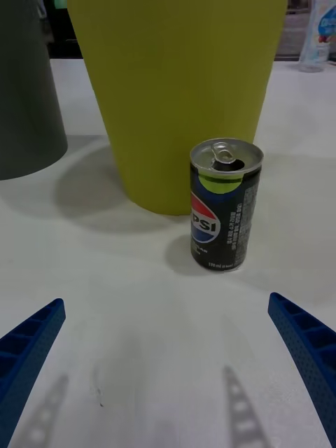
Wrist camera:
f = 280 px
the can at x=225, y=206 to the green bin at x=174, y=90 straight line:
98 millimetres
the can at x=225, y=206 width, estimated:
48 millimetres
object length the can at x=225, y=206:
111 millimetres
